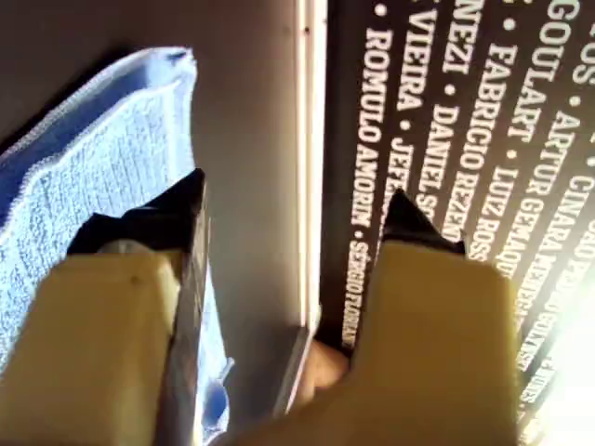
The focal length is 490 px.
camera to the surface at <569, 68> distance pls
503 mm.
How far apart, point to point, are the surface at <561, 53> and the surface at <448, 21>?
118 mm.
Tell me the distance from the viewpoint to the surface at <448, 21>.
504 mm.
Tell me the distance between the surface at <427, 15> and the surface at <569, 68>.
158 mm.
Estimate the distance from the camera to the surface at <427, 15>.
505 mm.
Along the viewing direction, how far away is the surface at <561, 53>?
495 mm.
